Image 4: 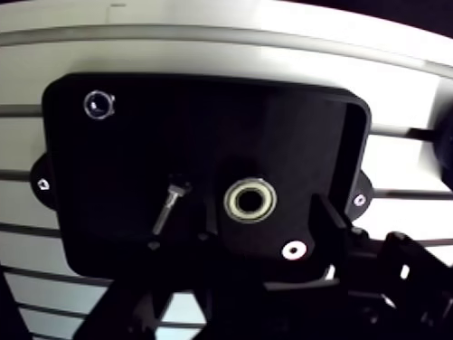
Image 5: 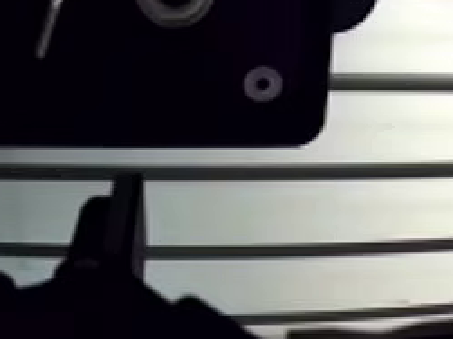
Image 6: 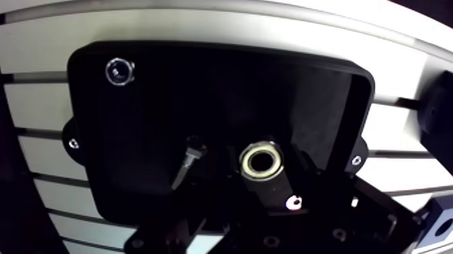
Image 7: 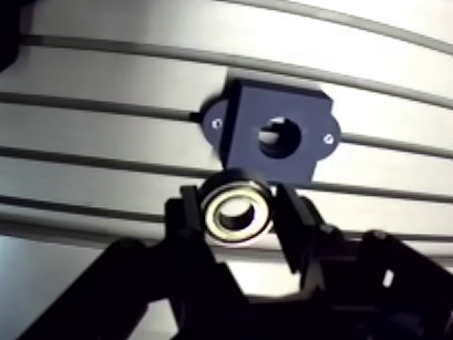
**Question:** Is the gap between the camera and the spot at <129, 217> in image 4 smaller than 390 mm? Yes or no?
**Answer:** yes

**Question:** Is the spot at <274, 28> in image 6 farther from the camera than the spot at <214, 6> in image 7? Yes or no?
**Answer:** no

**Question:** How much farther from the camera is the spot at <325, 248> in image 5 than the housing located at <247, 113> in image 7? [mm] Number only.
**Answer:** 68

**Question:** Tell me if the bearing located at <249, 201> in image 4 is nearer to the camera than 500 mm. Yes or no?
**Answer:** yes

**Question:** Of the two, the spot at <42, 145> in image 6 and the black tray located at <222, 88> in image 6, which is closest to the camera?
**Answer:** black tray located at <222, 88> in image 6

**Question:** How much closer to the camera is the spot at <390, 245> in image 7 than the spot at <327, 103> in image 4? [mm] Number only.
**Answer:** 74

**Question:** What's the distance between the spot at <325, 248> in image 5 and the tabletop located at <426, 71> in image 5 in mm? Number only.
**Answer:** 116

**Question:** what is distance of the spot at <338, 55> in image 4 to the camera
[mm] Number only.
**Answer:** 201

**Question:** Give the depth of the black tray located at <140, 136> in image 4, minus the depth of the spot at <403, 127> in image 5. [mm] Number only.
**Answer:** -141

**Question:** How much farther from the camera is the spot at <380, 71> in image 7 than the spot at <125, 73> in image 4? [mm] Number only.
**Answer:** 149

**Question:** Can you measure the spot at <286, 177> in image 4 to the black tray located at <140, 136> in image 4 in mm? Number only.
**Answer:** 97

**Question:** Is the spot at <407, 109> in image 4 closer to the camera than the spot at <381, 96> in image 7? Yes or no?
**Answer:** yes

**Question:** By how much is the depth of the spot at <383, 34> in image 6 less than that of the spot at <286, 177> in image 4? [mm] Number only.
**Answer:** 74

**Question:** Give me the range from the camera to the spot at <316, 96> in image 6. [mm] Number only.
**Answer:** 163

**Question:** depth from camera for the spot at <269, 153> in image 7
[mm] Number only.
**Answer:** 342

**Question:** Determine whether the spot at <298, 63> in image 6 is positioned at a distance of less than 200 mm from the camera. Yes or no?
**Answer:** yes

